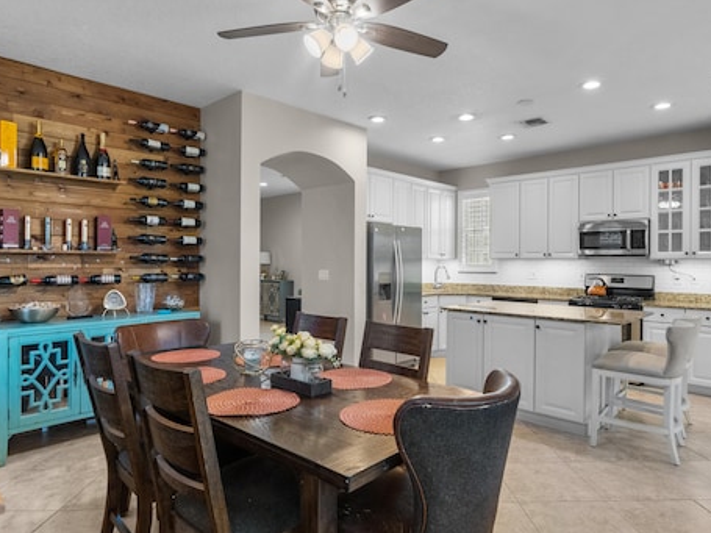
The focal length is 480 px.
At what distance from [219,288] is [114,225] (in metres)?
0.98

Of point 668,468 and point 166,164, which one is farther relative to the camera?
point 166,164

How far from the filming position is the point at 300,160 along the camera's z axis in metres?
4.81

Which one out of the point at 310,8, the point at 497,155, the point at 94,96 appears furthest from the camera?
the point at 497,155

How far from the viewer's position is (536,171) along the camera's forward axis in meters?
6.27

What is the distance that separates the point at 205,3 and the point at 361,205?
8.73ft

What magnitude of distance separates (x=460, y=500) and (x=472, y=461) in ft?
0.37

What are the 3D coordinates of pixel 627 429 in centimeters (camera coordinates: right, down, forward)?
(201, 120, 347)

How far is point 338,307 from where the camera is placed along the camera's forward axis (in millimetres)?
5157

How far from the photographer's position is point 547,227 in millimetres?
5875

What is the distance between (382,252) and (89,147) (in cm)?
295

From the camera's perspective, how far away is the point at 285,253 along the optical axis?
10139 mm

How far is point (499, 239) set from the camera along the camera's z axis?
632cm

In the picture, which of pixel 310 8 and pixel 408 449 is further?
pixel 310 8

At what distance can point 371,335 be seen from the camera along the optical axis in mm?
2547

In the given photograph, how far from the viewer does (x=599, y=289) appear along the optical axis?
5.44m

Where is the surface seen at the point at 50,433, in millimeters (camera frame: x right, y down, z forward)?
(-2232, 1227, 3598)

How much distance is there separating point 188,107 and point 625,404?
437 centimetres

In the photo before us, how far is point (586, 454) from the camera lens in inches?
124

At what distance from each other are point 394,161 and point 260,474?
5.36 m

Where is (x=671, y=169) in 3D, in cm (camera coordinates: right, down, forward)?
(331, -102, 492)

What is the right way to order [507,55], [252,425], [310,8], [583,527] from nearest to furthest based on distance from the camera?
[252,425] < [583,527] < [310,8] < [507,55]

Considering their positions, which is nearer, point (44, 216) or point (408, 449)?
point (408, 449)
